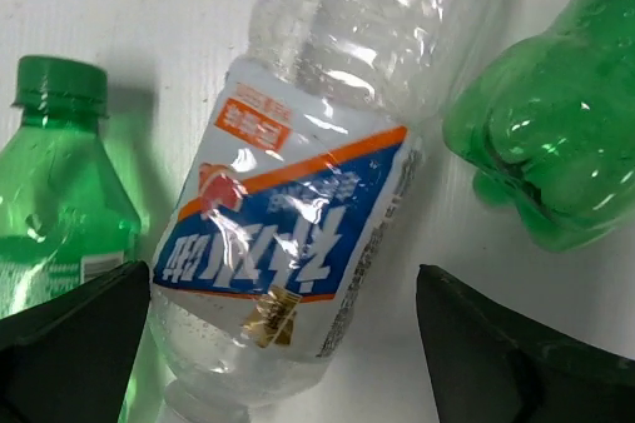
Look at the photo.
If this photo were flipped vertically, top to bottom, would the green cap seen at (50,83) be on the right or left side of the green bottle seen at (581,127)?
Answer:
left
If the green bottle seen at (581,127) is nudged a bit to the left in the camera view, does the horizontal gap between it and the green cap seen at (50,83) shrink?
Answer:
yes
